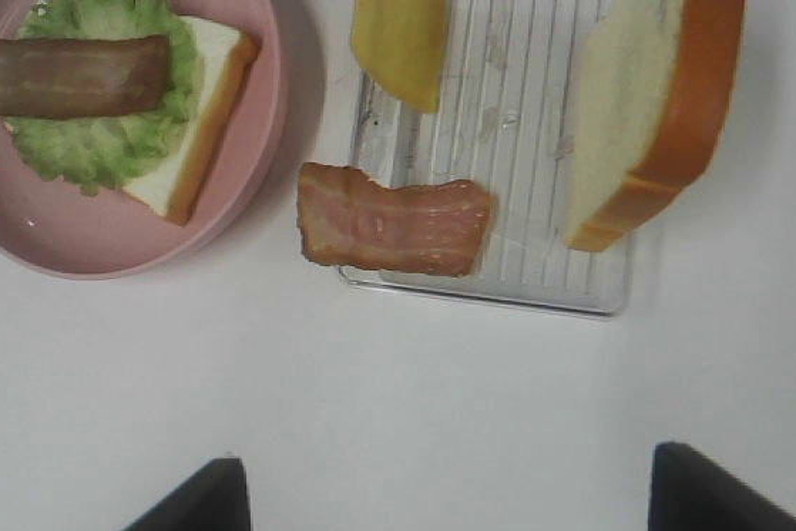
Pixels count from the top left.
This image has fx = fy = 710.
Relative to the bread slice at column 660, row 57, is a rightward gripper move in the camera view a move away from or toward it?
toward

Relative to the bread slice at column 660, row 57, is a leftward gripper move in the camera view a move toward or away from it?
away from

